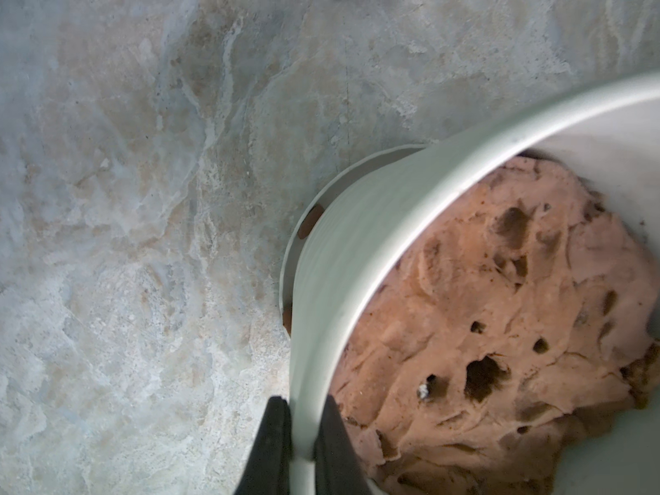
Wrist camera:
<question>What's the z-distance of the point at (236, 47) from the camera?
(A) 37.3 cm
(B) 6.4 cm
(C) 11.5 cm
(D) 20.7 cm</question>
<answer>(D)</answer>
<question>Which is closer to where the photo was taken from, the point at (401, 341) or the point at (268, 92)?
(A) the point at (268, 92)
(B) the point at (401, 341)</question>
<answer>(B)</answer>
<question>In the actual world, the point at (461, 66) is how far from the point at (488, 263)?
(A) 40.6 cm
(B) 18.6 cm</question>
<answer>(B)</answer>
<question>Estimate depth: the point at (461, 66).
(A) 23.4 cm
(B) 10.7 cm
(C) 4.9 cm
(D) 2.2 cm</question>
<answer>(A)</answer>
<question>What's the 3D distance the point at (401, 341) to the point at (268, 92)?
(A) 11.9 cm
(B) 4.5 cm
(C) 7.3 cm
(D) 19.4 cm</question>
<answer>(D)</answer>
